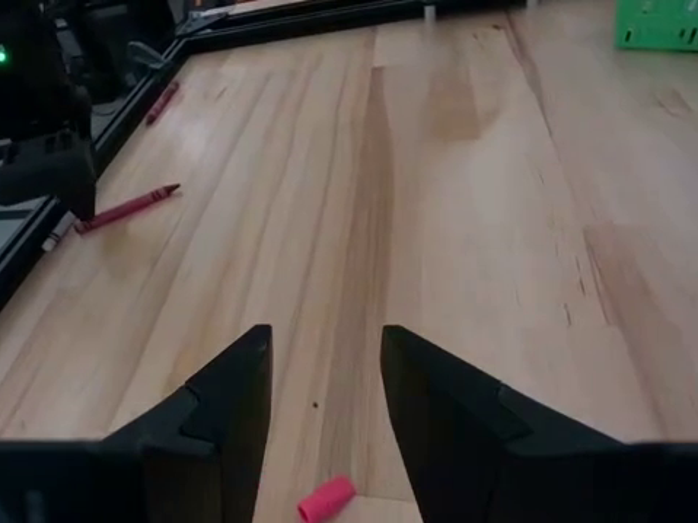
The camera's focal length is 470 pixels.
(1) How far does the pink stub lie from the point of view of this shot? [cm]
Solution: about 19.8 centimeters
(2) Could you estimate how far the pink-red crayon near 136,204 is from the camera? [cm]
Solution: about 40.0 centimeters
(3) Work out how far left or right the pink-red crayon near 136,204 is from the claw. [cm]
Solution: left: 14.4 centimeters
